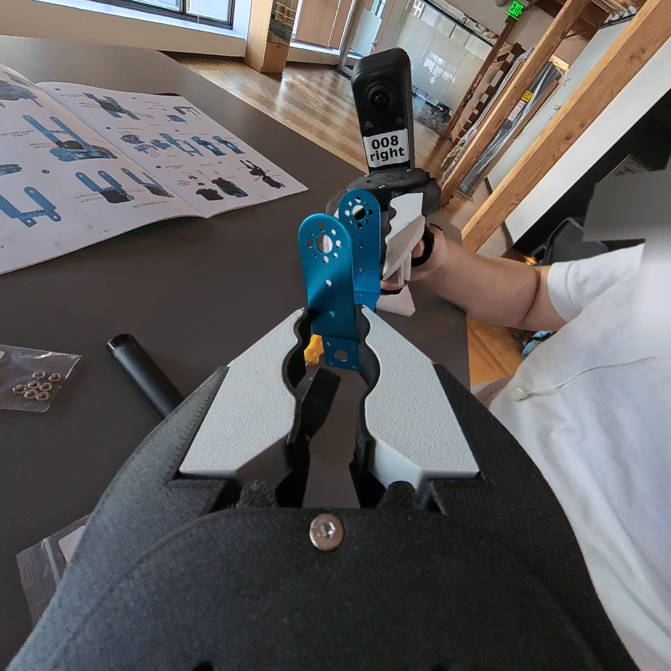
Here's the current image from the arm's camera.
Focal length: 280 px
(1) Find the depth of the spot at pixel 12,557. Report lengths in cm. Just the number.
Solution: 12.5
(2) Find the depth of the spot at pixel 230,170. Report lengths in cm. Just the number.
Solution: 40.7
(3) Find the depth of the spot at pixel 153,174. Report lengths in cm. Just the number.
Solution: 32.9
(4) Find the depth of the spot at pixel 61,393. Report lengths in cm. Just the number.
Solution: 16.8
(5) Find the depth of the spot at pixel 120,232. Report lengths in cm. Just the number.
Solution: 24.9
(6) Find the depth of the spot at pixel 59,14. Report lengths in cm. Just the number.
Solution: 243.4
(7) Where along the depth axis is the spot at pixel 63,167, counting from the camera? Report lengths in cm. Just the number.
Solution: 26.5
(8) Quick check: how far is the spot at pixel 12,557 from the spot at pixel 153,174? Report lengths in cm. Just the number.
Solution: 35.9
